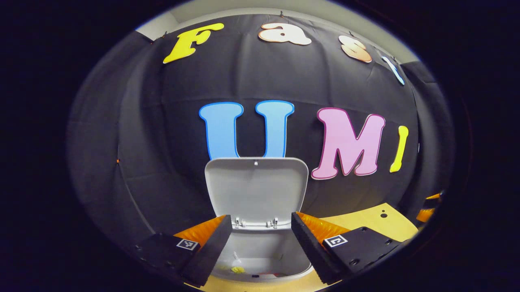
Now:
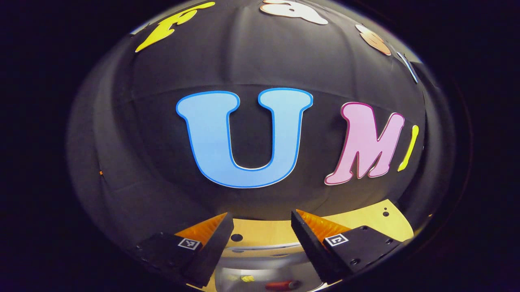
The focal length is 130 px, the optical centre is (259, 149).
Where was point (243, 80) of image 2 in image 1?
[246, 95]
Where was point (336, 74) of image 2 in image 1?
[313, 88]
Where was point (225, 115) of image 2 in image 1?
[233, 119]
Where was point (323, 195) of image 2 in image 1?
[313, 191]
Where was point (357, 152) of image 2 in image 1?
[337, 149]
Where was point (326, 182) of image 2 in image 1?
[313, 176]
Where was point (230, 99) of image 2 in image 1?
[237, 108]
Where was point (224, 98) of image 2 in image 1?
[233, 107]
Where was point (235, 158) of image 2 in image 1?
[239, 154]
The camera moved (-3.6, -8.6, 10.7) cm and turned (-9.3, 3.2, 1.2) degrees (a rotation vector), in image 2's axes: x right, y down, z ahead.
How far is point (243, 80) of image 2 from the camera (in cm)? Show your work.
In image 1: (246, 95)
Lens distortion: too large to triangulate
Depth by eye ≈ 25.0 cm
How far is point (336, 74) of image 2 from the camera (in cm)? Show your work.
In image 1: (313, 88)
Lens distortion: too large to triangulate
Depth by eye ≈ 23.9 cm
